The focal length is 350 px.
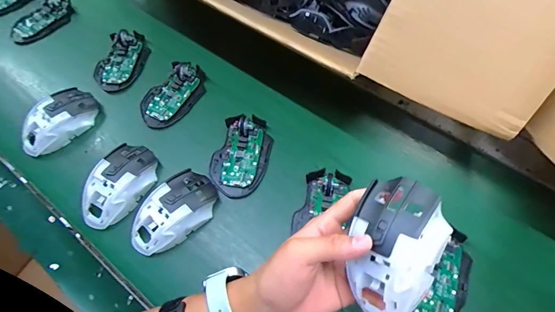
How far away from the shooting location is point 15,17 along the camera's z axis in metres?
0.670

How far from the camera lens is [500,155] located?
454 millimetres

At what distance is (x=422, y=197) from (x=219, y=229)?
0.252 m

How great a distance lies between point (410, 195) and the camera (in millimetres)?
271

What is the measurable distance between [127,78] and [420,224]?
0.477 metres

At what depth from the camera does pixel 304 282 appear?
0.284m

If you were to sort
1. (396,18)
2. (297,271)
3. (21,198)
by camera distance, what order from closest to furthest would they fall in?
(297,271), (396,18), (21,198)

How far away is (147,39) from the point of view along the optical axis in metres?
0.588

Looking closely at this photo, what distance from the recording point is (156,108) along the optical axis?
0.508 metres

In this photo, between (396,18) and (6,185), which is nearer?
(396,18)

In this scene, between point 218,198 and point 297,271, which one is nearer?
point 297,271

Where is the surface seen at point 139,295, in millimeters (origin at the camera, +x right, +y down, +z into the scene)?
(-160, 162, 404)

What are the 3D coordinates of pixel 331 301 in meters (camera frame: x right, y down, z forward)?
(0.049, 0.132, 0.316)

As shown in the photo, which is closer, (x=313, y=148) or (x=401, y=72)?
(x=401, y=72)

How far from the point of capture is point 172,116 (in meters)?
0.502

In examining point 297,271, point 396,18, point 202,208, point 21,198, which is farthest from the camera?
point 21,198

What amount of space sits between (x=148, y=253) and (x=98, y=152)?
0.582ft

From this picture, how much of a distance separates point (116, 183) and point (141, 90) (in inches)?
6.81

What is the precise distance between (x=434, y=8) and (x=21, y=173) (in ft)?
1.835

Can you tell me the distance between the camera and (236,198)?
444 mm

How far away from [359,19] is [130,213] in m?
0.406

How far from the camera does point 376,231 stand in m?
0.267

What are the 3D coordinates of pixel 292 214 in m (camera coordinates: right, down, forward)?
(0.019, 0.072, 0.429)
